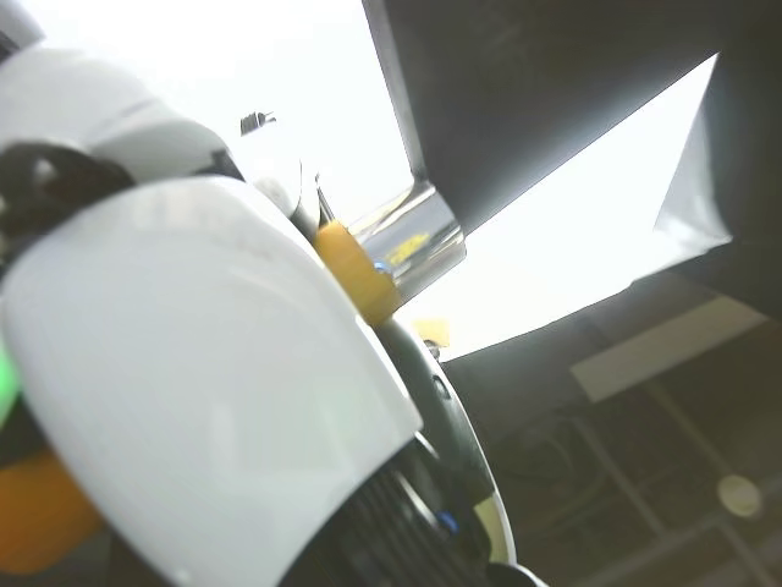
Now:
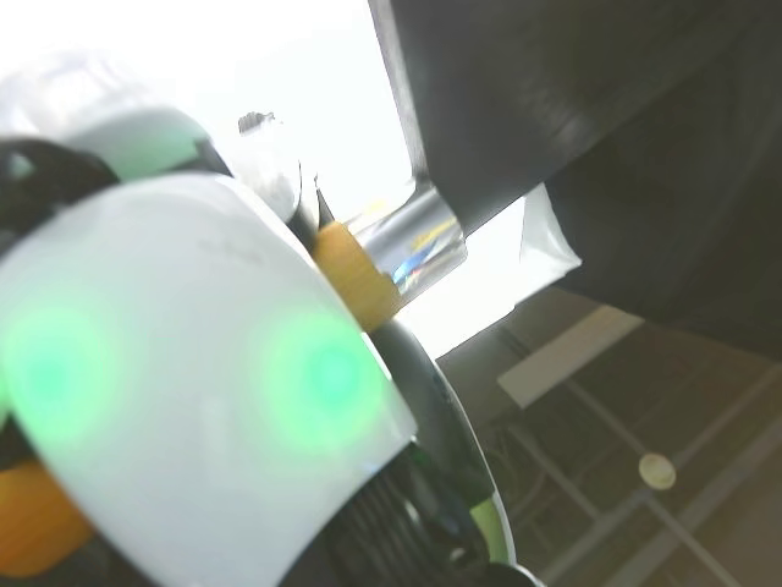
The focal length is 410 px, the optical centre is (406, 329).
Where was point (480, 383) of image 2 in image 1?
[550, 369]
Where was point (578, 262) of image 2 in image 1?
[726, 240]
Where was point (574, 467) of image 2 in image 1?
[641, 474]
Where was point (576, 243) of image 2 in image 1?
[728, 217]
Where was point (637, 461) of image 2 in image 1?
[716, 481]
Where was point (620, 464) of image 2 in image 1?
[695, 480]
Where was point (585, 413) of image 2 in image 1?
[663, 419]
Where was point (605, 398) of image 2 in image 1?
[688, 405]
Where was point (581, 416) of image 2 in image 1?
[656, 421]
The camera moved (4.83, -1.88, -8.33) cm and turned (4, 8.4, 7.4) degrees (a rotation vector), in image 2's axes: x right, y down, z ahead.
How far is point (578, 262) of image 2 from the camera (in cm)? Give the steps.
Same point in image 1: (726, 240)
Lens distortion: too large to triangulate
Depth ~ 72.2 cm
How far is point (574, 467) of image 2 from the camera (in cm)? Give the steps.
Same point in image 1: (641, 474)
Lens distortion: too large to triangulate
Depth ~ 200.6 cm
